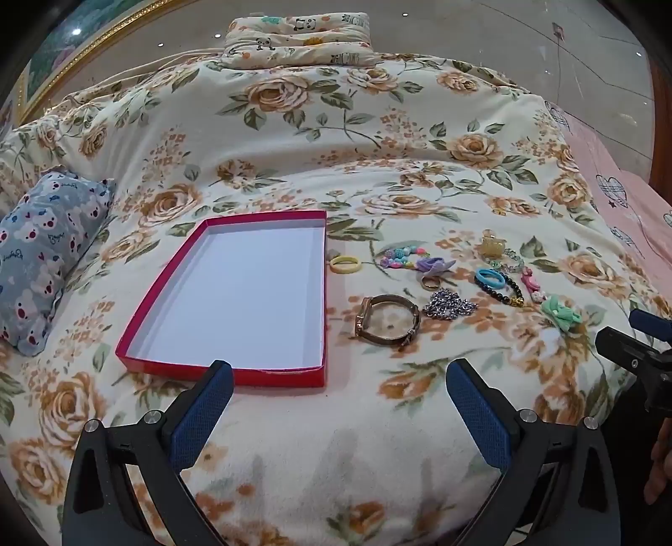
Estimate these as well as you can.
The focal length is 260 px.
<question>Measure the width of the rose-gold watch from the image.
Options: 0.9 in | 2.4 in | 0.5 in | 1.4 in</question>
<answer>2.4 in</answer>
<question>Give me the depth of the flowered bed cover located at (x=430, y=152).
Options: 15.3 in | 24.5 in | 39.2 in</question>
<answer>24.5 in</answer>
